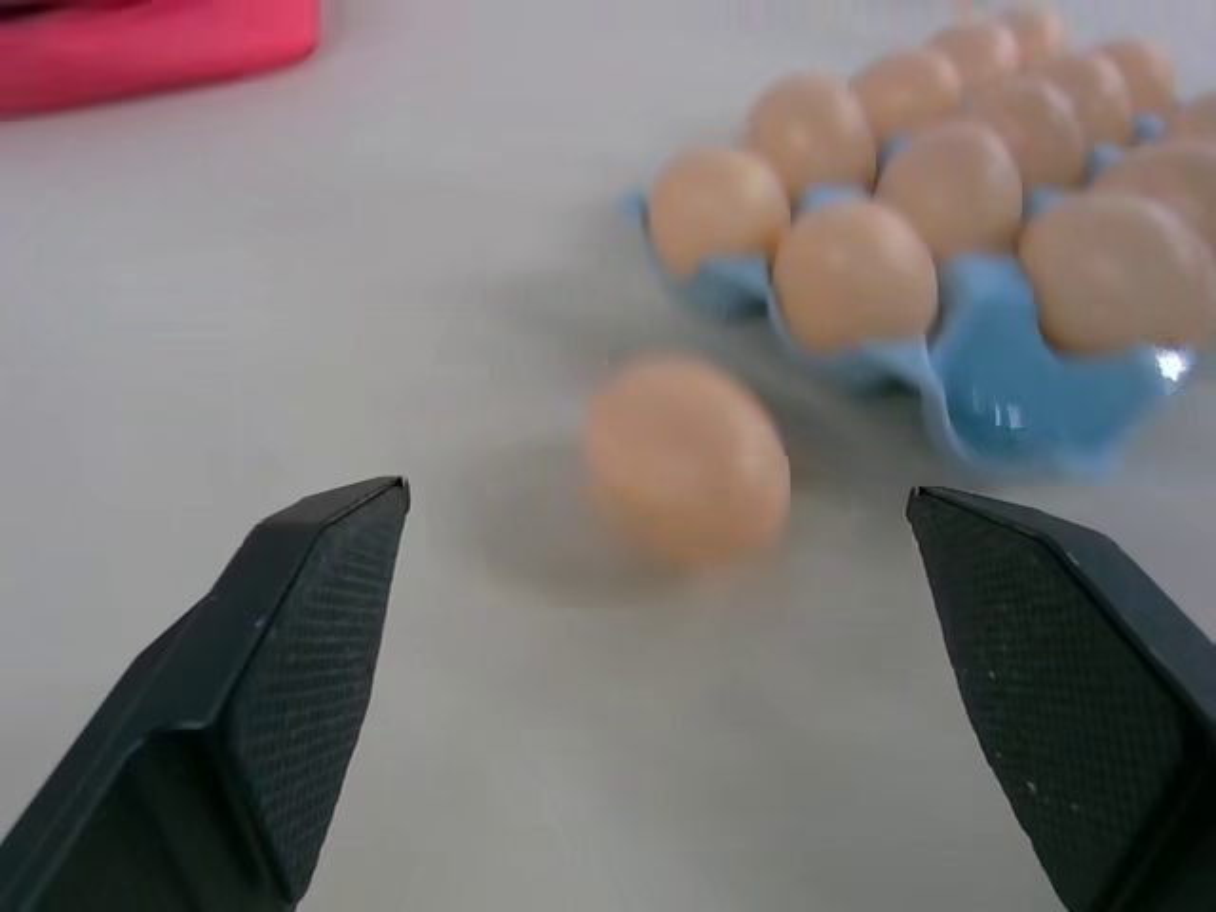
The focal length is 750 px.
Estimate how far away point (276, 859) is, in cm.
6.4
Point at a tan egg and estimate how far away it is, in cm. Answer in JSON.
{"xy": [686, 455], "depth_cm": 14.3}
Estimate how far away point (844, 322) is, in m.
0.180
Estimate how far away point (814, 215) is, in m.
0.186
